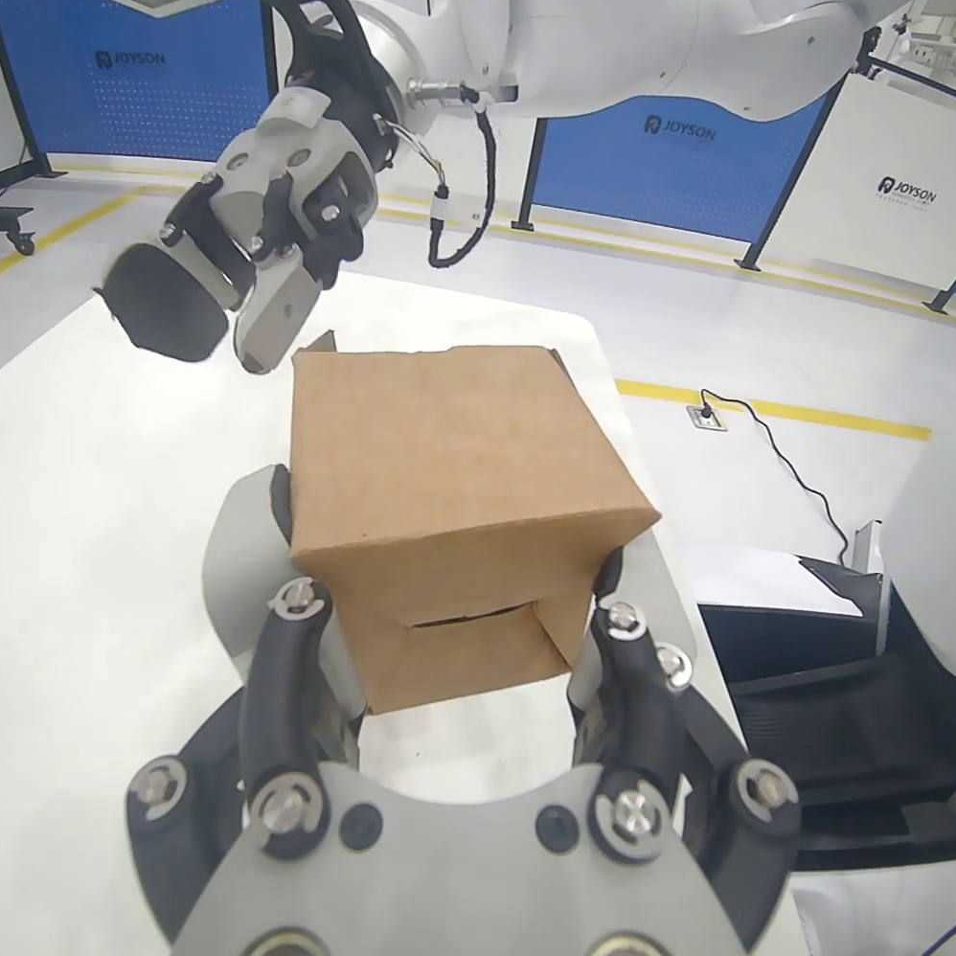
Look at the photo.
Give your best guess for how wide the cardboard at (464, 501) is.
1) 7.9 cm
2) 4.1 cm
1

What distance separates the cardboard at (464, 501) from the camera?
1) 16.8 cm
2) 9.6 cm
2

